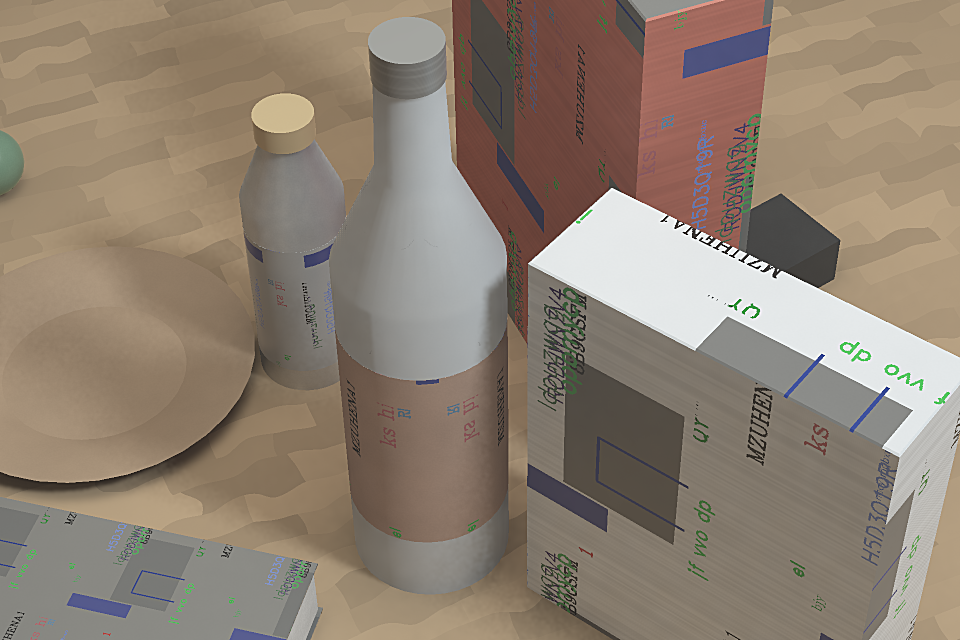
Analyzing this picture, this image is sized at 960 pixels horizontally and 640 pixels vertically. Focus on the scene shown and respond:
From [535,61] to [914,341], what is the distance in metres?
0.25

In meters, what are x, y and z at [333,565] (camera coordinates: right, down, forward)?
(-0.071, 0.119, 0.958)

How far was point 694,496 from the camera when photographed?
815 mm

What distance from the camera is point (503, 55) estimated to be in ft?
3.14

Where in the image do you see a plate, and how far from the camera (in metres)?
[114,361], 1.052 metres

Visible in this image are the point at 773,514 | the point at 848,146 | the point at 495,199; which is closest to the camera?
the point at 773,514

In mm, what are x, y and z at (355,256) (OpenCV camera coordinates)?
(-52, -26, 815)

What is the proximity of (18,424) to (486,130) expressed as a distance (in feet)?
0.94

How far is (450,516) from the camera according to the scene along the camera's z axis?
905 mm

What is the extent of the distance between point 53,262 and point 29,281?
0.02m

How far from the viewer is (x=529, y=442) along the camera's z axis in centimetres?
87.1

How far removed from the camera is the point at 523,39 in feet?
3.03

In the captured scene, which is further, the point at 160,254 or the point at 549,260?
the point at 160,254

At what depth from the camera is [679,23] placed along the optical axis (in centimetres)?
78.9

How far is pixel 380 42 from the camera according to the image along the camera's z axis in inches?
29.83

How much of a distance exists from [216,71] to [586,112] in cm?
42.4

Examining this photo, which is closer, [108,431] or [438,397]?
[438,397]

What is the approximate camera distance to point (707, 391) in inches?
30.26
